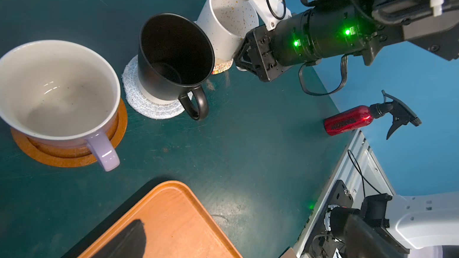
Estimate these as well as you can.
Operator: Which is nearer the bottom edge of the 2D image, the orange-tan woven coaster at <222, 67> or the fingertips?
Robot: the fingertips
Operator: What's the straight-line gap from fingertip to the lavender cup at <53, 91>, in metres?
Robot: 0.258 m
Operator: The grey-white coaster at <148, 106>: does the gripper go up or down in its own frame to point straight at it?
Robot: down
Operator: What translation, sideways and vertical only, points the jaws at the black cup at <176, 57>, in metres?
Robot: left by 0.098 m, then up by 0.021 m
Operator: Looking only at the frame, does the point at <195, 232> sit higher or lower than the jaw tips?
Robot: lower
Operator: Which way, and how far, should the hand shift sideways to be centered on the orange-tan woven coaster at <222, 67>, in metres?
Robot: left by 0.038 m
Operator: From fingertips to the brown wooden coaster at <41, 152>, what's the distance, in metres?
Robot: 0.251 m
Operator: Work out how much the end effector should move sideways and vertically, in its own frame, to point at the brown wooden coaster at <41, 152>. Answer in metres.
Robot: left by 0.218 m, then down by 0.046 m
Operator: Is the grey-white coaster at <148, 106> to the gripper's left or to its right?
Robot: left
